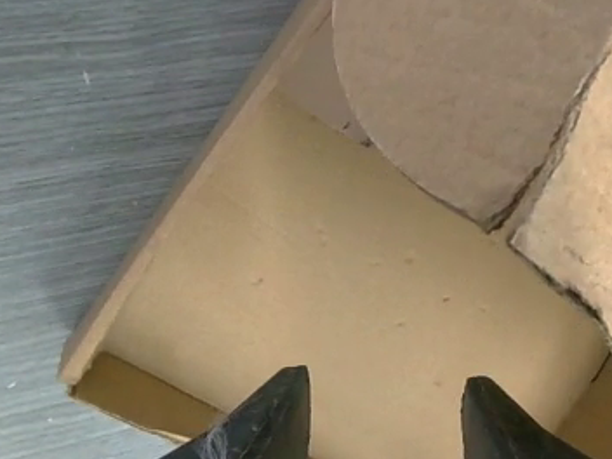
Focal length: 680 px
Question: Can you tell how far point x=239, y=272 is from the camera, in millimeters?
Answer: Approx. 317 mm.

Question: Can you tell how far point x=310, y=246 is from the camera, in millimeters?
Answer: Approx. 324 mm.

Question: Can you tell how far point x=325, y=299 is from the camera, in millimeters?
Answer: Approx. 329 mm.

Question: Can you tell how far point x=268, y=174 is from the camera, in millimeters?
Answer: Approx. 314 mm.

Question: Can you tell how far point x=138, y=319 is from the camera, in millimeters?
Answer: Approx. 309 mm.

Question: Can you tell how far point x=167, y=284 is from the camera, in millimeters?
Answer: Approx. 310 mm.

